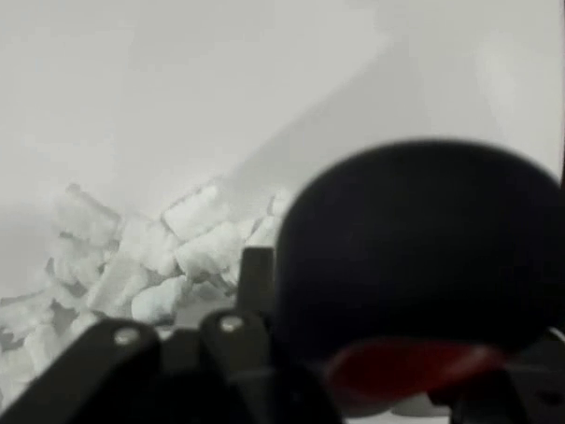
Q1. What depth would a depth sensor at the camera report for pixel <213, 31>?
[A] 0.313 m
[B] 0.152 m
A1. A

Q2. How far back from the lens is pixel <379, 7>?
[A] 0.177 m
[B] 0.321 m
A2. B

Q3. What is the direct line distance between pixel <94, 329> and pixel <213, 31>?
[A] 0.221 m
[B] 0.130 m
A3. A

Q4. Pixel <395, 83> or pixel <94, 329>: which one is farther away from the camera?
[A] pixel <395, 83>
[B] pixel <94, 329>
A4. A

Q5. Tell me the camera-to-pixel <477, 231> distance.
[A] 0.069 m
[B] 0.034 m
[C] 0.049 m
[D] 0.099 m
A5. D

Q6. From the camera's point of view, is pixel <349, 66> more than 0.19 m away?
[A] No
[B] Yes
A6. B

